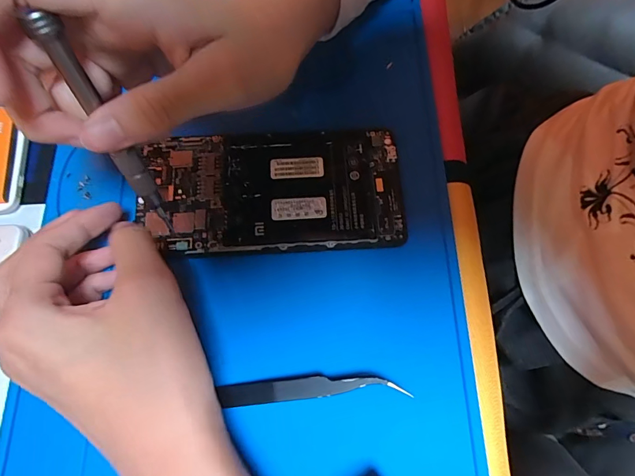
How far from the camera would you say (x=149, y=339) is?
0.481 feet

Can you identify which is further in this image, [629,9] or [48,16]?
[629,9]

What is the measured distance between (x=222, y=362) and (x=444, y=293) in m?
0.120

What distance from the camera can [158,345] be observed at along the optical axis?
14.7 cm

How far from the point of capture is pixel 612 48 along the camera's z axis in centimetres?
48.7

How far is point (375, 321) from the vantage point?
0.204m

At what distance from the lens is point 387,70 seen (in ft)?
0.819

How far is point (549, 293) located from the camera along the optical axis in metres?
0.316

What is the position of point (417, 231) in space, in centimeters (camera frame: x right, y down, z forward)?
(5.5, -0.3, 21.4)

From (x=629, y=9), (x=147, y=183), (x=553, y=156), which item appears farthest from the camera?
(x=629, y=9)

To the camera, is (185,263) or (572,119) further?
(572,119)

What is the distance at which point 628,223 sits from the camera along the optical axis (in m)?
0.271

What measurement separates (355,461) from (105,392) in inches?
4.51

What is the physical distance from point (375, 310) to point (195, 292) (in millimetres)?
97

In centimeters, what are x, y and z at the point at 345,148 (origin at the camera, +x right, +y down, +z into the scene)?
(1.7, -5.3, 22.9)

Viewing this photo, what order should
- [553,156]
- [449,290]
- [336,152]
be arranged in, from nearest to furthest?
[449,290] < [336,152] < [553,156]

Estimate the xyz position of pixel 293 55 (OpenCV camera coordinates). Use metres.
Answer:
(-0.011, -0.087, 0.184)

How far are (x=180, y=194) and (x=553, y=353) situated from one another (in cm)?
32.7

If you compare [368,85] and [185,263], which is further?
[368,85]

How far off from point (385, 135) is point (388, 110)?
0.061 feet

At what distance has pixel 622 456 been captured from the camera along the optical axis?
0.405 metres

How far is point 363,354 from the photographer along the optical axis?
7.78 inches

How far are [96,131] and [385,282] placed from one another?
150 mm
